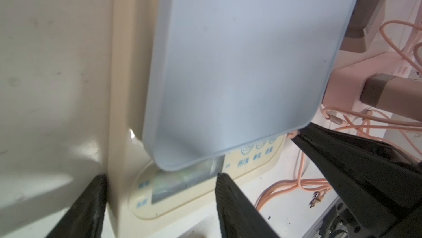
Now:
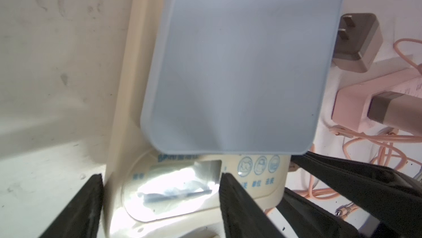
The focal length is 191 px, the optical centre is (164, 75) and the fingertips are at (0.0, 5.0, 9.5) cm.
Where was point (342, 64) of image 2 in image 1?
[345, 42]
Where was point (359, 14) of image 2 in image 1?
out of view
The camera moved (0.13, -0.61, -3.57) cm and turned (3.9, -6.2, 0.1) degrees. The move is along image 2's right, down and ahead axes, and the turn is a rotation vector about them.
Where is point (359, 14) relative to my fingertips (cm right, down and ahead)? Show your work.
In image 1: out of view, so can't triangulate
Depth ≈ 18.1 cm
Right of the camera ≈ 18.7 cm
Down from the camera ≈ -5.5 cm
From the fingertips = (right, down, depth) - fingertips = (18.7, -5.5, 18.1) - (0.0, 5.0, 9.5) = (18.7, -10.5, 8.6) cm
Between the fingers? no
